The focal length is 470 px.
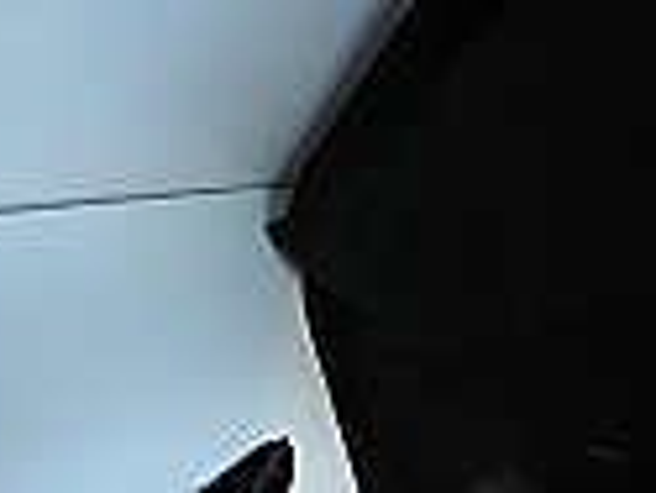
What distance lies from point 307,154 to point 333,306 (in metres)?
0.176

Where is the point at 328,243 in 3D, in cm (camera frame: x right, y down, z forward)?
(0.0, -0.2, 41.7)

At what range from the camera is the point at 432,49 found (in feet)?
1.100

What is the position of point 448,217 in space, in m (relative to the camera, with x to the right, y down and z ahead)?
(0.083, -0.020, 0.320)

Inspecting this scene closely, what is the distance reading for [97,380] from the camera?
0.316 m

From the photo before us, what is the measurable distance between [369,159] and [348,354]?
6.68 inches

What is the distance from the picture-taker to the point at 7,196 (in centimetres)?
34.5

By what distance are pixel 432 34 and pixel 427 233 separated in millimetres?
142

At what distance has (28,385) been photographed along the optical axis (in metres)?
0.294

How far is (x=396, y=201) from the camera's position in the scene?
0.360m

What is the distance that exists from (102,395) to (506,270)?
0.910ft

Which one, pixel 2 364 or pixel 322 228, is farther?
pixel 322 228

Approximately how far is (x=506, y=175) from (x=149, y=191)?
0.300 meters

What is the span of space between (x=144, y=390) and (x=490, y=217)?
262mm

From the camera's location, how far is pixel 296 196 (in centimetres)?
45.6

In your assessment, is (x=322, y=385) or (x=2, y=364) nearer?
(x=2, y=364)

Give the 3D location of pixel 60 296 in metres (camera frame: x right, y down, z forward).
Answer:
(-0.186, 0.035, 0.335)

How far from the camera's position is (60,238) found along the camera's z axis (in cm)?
35.9

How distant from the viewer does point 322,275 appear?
1.400 ft

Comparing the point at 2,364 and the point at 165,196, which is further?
the point at 165,196

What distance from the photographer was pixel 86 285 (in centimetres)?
34.9
